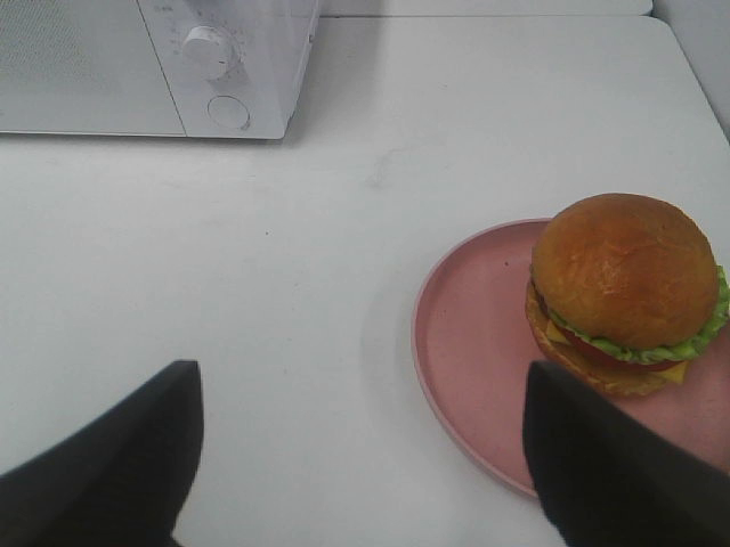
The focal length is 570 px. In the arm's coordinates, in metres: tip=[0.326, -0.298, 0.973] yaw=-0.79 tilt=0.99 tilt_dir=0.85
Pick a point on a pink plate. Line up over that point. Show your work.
Pink plate: pixel (468, 341)
Where the gripper would land: below the image
Gap right in the image ≈ 0.052 m
Gap up in the image ≈ 0.130 m
Image right, in the arm's axes = (cos(yaw), sin(yaw)) = (cos(-0.79), sin(-0.79)) = (0.704, -0.710)
Image up, in the arm's axes = (-sin(yaw), cos(yaw)) = (0.710, 0.704)
Move = gap right × image right + gap up × image up = 0.052 × (0.704, -0.710) + 0.130 × (0.710, 0.704) = (0.129, 0.055) m
Goal = tip + move = (0.326, -0.298) + (0.129, 0.055) = (0.455, -0.243) m
Distance to move = √(0.129² + 0.055²) = 0.140 m
Lined up before the move (within 0.02 m)? 0.140 ≥ 0.02, so no
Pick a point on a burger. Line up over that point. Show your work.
Burger: pixel (624, 292)
Where the gripper would land: below the image
Gap right in the image ≈ 0.127 m
Gap up in the image ≈ 0.114 m
Image right, in the arm's axes = (cos(yaw), sin(yaw)) = (cos(-0.79), sin(-0.79)) = (0.704, -0.710)
Image up, in the arm's axes = (-sin(yaw), cos(yaw)) = (0.710, 0.704)
Move = gap right × image right + gap up × image up = 0.127 × (0.704, -0.710) + 0.114 × (0.710, 0.704) = (0.170, -0.010) m
Goal = tip + move = (0.326, -0.298) + (0.170, -0.010) = (0.496, -0.308) m
Distance to move = √(0.170² + (-0.010)²) = 0.170 m
Lined up before the move (within 0.02 m)? 0.170 ≥ 0.02, so no
